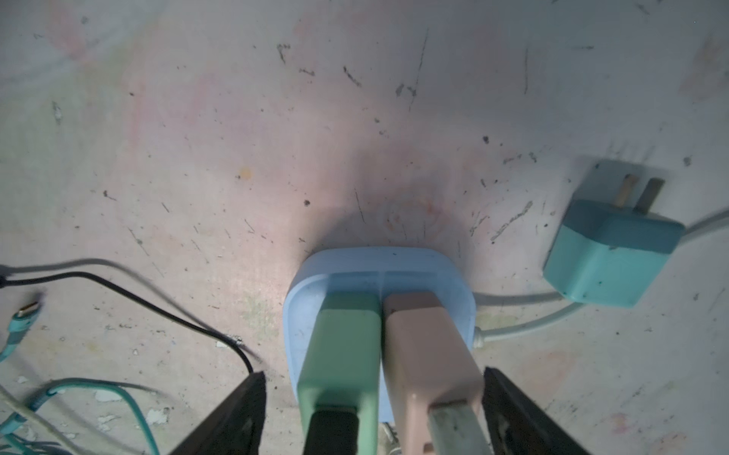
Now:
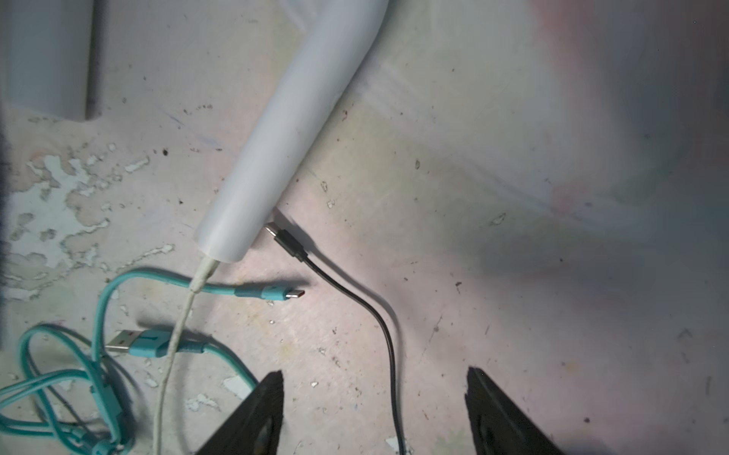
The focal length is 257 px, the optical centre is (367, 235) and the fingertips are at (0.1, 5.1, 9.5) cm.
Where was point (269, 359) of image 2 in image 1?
[94, 362]
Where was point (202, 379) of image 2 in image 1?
[86, 409]
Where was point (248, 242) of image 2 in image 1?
out of view
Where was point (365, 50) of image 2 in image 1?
out of view
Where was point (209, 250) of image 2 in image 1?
out of view
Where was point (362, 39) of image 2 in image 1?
out of view
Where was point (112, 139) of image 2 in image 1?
out of view
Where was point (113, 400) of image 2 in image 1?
out of view
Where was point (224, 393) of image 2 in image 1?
[106, 405]
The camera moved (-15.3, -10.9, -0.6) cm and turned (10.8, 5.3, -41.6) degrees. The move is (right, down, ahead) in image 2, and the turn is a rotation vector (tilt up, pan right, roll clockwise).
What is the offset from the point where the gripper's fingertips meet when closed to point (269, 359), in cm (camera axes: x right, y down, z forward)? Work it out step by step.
Same point in image 1: (94, 362)
Lens distortion: small
Corrected for the turn = (94, 362) rotated by (-10.8, -5.3, 41.6) degrees = (-11, 173)
Parallax in x = -11 − 269 = -280 px
Pixels from centre = -11 − 367 = -378 px
Depth = (focal length × move right − pixels from centre × move ahead) ÷ parallax = (257 × (-15.3) − (-378) × (-0.6)) ÷ (-280) = (-3932.1 − 226.8) ÷ (-280) = -4158.9 ÷ (-280) = 14.9 cm
Right of the camera ≈ -5.7 cm
Down from the camera ≈ 6.7 cm
From the fingertips = (right, down, depth) − fingertips = (-5.7, 6.7, 14.9) − (0.1, 5.1, 9.5) = (-5.8, 1.6, 5.4) cm
Would the fingertips close on that exact spot? no
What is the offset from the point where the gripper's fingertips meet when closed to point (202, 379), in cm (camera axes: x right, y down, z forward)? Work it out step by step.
Same point in image 1: (86, 409)
Lens distortion: small
Corrected for the turn = (86, 409) rotated by (-10.8, -5.3, 41.6) degrees = (-72, 205)
Parallax in x = -72 − 202 = -274 px
Pixels from centre = -72 − 367 = -439 px
Depth = (focal length × move right − pixels from centre × move ahead) ÷ parallax = (257 × (-15.3) − (-439) × (-0.6)) ÷ (-274) = (-3932.1 − 263.4) ÷ (-274) = -4195.5 ÷ (-274) = 15.3 cm
Right of the camera ≈ -9.9 cm
Down from the camera ≈ 8.0 cm
From the fingertips = (right, down, depth) − fingertips = (-9.9, 8.0, 15.3) − (0.1, 5.1, 9.5) = (-10.0, 2.9, 5.8) cm
Would the fingertips close on that exact spot? no
